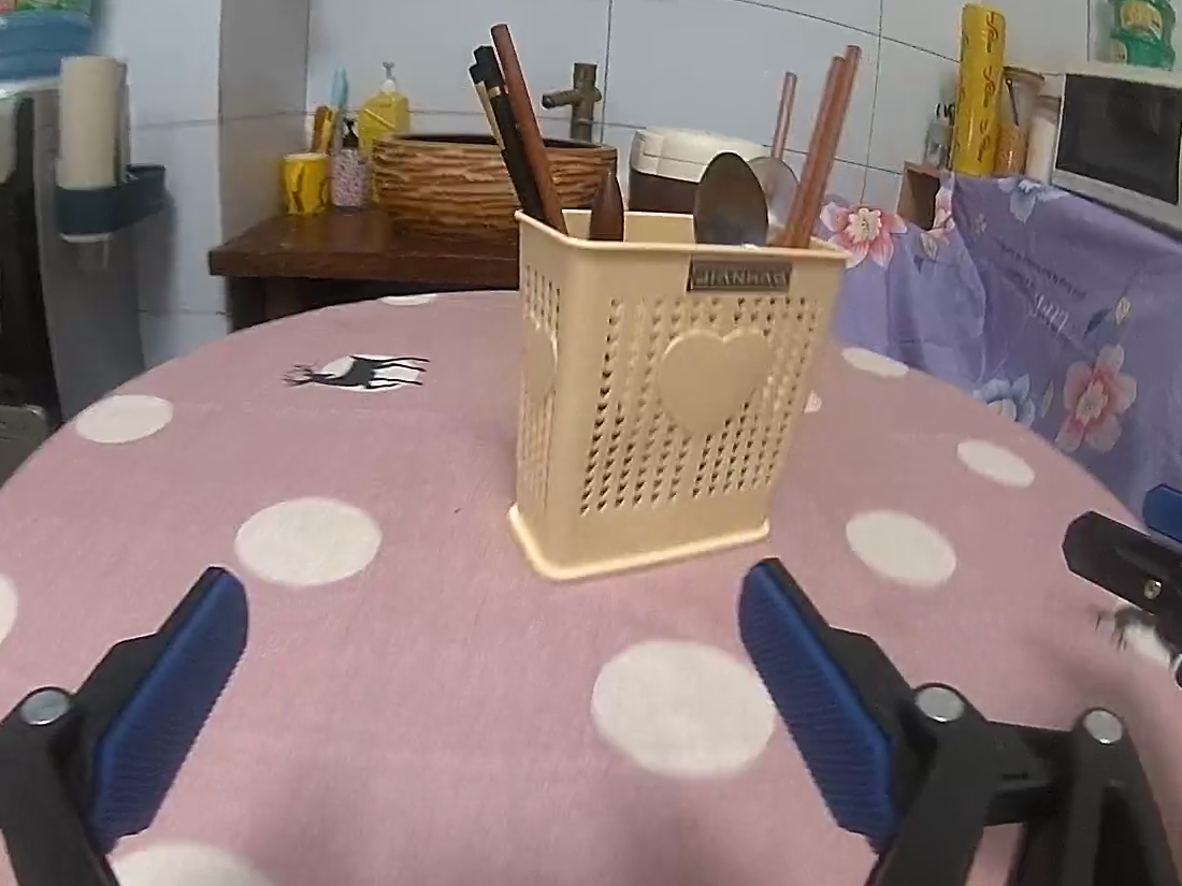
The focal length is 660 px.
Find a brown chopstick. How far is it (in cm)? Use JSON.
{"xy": [518, 110], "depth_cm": 25.6}
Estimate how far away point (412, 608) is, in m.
0.270
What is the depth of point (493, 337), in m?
0.577
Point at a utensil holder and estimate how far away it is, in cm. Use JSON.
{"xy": [666, 357], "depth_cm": 25.2}
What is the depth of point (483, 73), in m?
0.258
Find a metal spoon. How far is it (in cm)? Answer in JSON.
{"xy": [726, 201], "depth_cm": 29.5}
